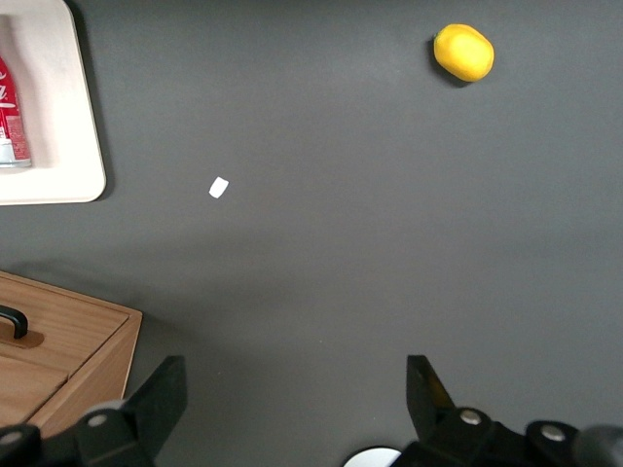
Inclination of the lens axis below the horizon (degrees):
74 degrees
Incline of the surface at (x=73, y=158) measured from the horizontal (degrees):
1 degree
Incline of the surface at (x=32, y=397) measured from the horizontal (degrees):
86 degrees
